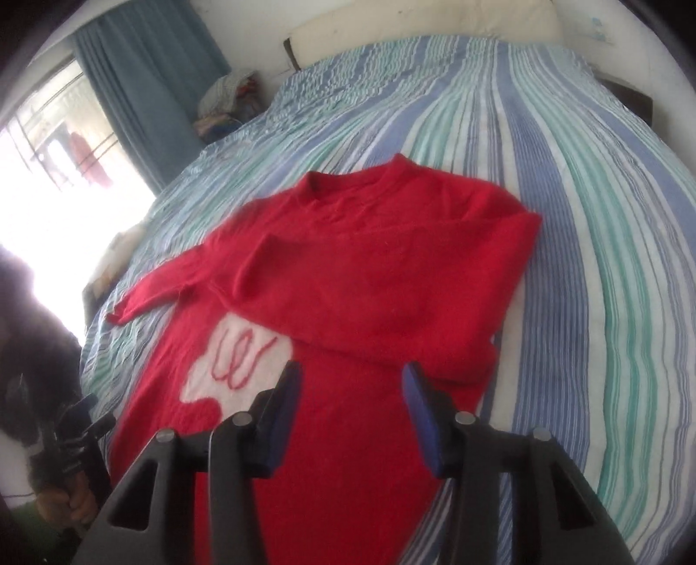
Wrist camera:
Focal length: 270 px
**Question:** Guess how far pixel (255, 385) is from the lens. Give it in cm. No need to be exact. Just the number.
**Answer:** 19

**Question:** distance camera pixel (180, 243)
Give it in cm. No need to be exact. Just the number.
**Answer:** 45

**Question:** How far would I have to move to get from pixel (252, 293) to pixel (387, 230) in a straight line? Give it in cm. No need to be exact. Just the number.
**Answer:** 14

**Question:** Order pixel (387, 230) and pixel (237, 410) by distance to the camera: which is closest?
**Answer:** pixel (237, 410)

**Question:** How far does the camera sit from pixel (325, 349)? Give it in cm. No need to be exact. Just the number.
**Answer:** 19

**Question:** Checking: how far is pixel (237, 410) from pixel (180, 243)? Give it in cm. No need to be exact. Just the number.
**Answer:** 42

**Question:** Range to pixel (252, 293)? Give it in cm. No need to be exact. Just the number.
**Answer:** 25

